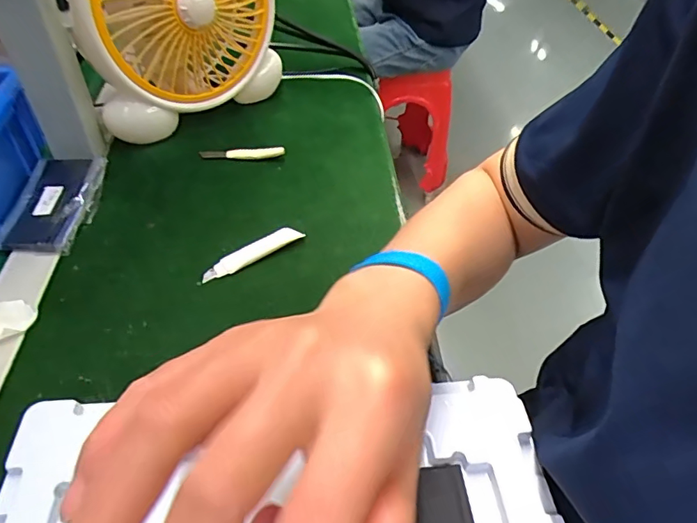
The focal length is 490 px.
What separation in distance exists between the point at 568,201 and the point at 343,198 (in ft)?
0.754

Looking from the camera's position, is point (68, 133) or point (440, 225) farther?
point (68, 133)

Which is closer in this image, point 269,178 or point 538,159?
point 538,159

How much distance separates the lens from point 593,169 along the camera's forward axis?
277 mm

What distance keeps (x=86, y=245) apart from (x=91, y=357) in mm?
115

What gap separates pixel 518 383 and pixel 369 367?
1.131 feet

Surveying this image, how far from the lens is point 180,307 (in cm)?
38.1

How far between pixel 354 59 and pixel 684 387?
60.5 centimetres

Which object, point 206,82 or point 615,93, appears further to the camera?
point 206,82

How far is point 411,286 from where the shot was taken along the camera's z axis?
9.59 inches

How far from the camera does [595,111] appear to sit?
0.269m

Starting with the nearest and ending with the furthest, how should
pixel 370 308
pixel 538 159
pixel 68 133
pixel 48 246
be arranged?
pixel 370 308 < pixel 538 159 < pixel 48 246 < pixel 68 133

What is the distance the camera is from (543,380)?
364 mm

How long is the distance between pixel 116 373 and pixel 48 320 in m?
0.075

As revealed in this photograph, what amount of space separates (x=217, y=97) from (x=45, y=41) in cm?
17.5

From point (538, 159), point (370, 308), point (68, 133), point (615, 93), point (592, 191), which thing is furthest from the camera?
point (68, 133)

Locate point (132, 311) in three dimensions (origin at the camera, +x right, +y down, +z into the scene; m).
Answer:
(-0.163, 0.038, 0.372)

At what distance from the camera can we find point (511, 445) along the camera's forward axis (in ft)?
0.890

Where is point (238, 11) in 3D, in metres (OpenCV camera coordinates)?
(-0.118, -0.269, 0.530)

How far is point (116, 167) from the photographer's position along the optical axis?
0.482 m

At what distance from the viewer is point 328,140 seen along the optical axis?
54.6cm

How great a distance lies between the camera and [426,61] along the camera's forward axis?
131.5 cm

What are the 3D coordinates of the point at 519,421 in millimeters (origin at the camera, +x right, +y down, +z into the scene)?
(97, 91, 279)
